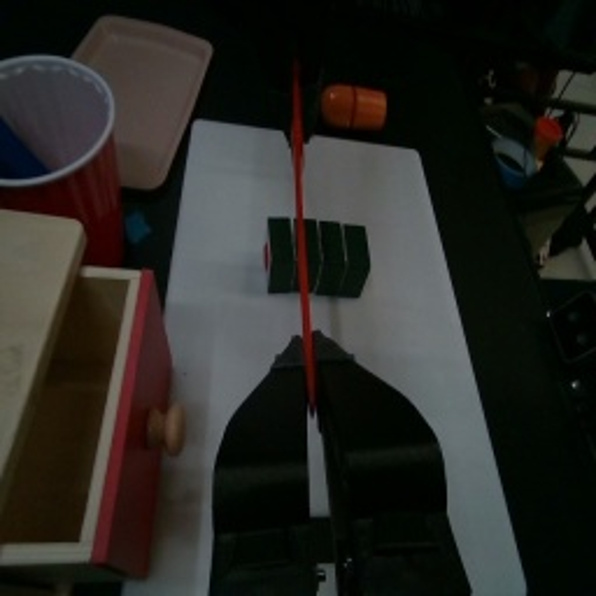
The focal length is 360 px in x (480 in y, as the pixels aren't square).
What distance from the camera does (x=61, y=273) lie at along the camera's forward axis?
0.19 metres

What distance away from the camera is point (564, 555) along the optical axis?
0.27 metres

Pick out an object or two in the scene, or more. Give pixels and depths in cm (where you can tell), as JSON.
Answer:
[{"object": "orange toy", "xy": [352, 105], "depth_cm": 42.1}, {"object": "knife", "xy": [299, 140]}, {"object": "sushi roll", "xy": [315, 252], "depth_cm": 30.4}]

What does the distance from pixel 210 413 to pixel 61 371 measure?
0.11m

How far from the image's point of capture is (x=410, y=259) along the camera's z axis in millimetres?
363

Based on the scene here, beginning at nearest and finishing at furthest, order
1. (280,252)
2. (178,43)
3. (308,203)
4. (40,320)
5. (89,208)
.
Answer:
(40,320) → (89,208) → (280,252) → (308,203) → (178,43)

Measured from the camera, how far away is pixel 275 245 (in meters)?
0.30

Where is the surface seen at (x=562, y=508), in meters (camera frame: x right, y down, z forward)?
(0.209, 0.121, 0.282)

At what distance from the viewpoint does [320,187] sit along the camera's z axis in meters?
0.39

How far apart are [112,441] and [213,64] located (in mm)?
394

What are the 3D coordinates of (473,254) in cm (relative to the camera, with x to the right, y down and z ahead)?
(18.7, -4.0, 38.0)

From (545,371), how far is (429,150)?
0.758 ft

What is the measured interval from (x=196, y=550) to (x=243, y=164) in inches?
10.91

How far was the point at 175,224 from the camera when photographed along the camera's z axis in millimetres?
340

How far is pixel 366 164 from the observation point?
41.2 centimetres

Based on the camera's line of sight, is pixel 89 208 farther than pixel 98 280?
Yes

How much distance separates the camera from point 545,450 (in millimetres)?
300
